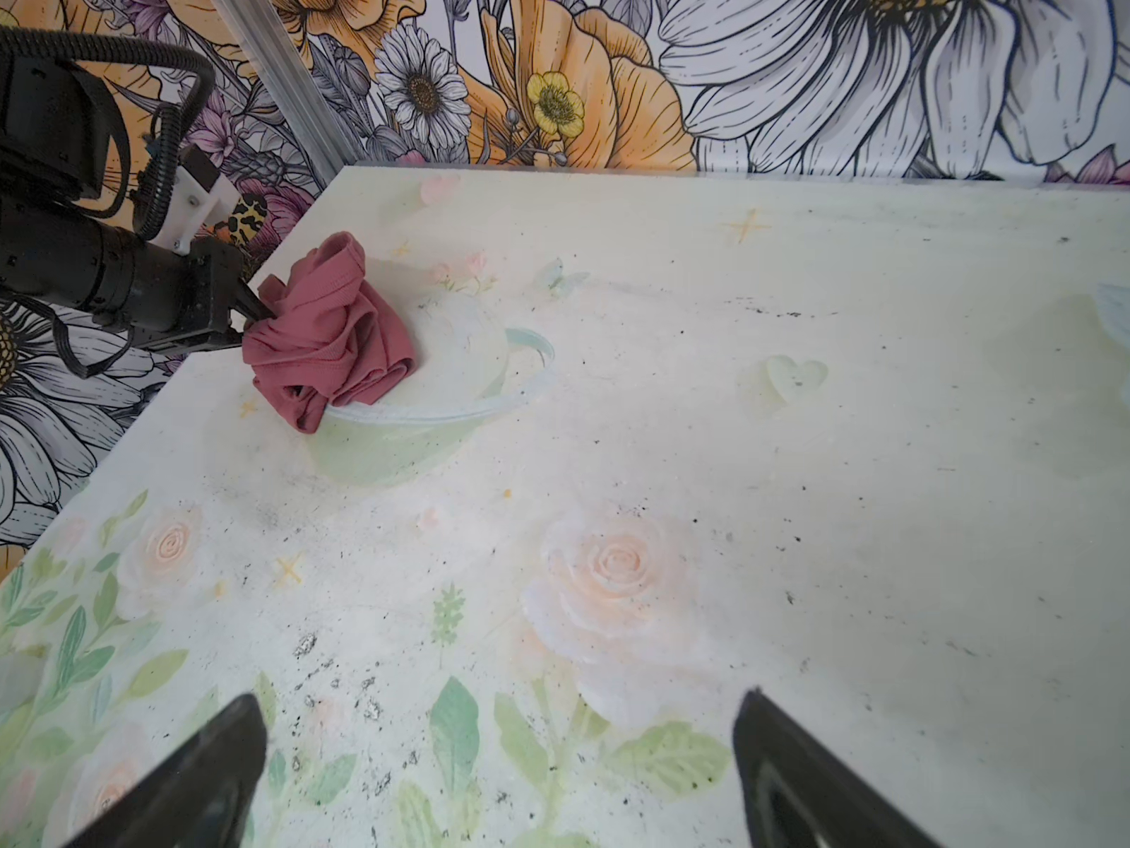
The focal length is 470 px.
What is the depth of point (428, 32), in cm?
47.3
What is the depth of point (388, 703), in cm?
28.9
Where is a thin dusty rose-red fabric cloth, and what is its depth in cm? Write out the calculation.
Position in the image: (334, 351)
Endpoints: (254, 371), (384, 301)
Span in the image = √((384 − 254)² + (371 − 301)²) = 148 px
Real span ≈ 12.2 cm
Depth = focal length × real span ÷ span in the image = 470 × 12.2 ÷ 148 = 38.7 cm
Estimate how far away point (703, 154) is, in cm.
42.6
